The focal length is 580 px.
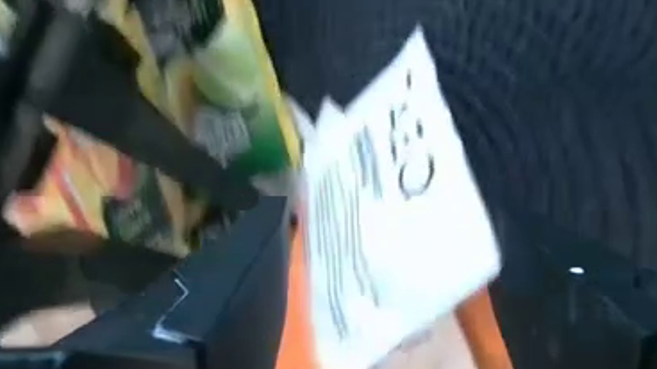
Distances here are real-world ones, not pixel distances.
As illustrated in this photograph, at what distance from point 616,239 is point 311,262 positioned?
7.6 centimetres

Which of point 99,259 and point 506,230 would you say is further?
point 99,259

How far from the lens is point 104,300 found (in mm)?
159

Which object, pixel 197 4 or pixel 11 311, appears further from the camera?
pixel 197 4

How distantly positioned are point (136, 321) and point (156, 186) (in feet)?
0.470

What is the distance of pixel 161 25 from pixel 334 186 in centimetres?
8.7

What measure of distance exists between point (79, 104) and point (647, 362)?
133 millimetres

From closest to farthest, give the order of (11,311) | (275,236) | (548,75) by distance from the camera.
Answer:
(275,236), (548,75), (11,311)

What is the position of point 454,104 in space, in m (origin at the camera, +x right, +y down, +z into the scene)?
(0.030, -0.019, 0.138)

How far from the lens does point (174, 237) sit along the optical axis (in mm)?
197

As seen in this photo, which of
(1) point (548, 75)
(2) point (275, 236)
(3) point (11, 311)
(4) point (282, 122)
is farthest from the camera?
(4) point (282, 122)

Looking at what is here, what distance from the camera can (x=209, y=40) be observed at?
18.2 cm

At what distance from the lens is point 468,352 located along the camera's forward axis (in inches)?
5.54

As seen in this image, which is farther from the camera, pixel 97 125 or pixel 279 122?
pixel 279 122

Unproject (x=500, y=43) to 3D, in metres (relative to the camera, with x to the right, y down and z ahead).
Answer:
(0.039, -0.032, 0.127)

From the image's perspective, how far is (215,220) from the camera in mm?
189

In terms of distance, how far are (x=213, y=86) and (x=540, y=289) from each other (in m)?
0.127

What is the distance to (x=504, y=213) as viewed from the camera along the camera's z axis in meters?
0.097

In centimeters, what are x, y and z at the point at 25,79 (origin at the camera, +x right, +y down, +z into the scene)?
(-7.3, -2.5, 13.9)

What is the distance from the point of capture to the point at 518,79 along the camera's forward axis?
0.416 ft

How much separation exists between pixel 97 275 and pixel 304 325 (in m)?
0.057

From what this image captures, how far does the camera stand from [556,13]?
0.387ft

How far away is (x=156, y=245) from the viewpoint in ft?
0.669
